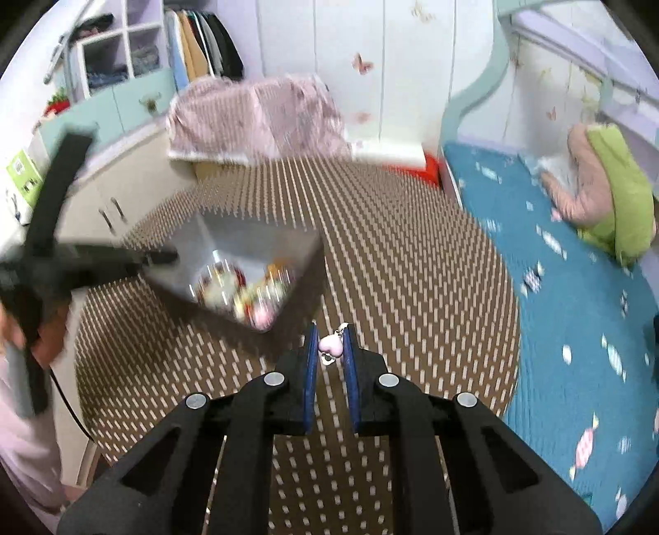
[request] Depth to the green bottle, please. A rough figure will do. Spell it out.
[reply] not in this picture
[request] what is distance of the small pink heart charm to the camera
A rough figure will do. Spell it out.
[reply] five inches
